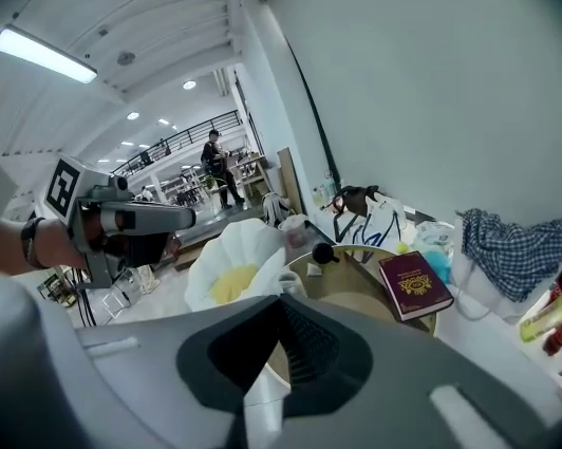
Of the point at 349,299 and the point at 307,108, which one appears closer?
the point at 349,299

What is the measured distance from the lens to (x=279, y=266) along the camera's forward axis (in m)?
0.95

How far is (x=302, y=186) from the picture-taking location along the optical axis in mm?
1666

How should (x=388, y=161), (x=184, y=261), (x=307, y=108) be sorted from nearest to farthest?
(x=388, y=161) < (x=307, y=108) < (x=184, y=261)

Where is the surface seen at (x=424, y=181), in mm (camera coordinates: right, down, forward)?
(621, -183, 542)

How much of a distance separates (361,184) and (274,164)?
2.01 metres

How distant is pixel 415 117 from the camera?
0.44 metres

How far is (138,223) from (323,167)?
4.838 ft

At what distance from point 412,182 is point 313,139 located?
94.8 cm

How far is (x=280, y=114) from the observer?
1.34 m

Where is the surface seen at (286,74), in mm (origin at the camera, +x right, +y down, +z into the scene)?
(51, -1296, 1066)

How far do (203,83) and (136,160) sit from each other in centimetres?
416.8

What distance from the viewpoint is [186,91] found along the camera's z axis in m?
4.38

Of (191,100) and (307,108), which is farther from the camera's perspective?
(191,100)

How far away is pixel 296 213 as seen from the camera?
7.323 feet

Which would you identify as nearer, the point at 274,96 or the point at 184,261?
the point at 274,96

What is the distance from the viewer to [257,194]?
3334mm

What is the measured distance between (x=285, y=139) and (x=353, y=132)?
0.83 metres

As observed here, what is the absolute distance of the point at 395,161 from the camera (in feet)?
2.17

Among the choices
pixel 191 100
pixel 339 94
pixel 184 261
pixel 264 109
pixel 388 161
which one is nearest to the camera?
pixel 388 161

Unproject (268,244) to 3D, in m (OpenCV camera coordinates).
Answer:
(-0.089, 0.147, 1.161)

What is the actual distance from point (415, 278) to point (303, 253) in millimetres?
1187

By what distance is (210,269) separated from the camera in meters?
1.23
